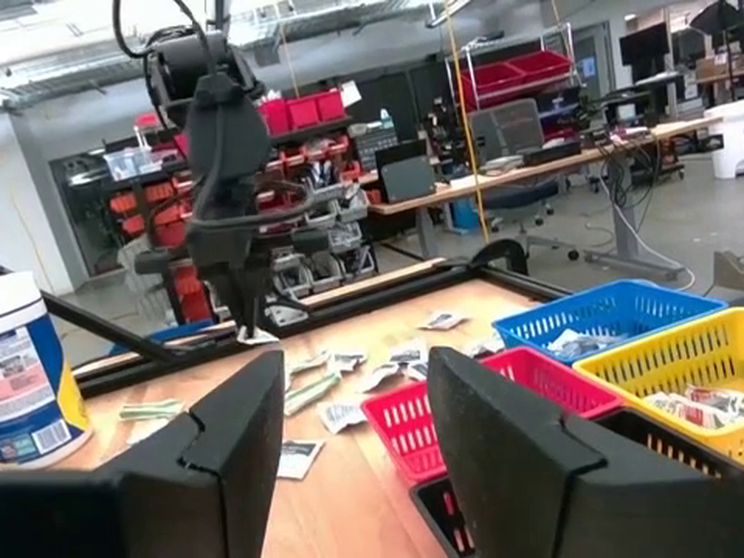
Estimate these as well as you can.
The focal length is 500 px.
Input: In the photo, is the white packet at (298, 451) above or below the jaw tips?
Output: Below.
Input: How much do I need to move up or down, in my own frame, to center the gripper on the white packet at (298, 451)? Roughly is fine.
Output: Down: 10 in.
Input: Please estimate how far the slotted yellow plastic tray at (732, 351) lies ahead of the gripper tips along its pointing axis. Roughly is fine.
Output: 10 in.
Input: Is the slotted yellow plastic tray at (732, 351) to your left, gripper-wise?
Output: Nope.
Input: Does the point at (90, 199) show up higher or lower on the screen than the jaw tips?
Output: Higher.
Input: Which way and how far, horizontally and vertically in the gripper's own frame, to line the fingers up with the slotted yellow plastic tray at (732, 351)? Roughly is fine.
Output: Right: 13 in and down: 5 in.
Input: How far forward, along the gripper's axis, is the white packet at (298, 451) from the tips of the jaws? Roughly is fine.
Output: 11 in.
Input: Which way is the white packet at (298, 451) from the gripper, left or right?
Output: Left.
